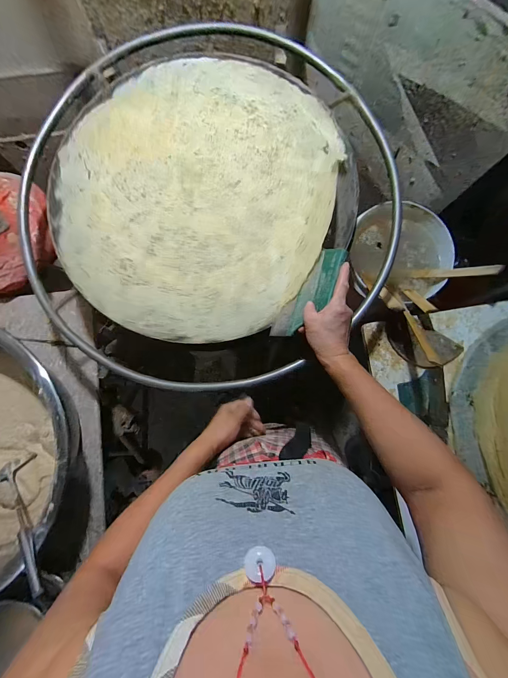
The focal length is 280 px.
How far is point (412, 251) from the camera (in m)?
0.75
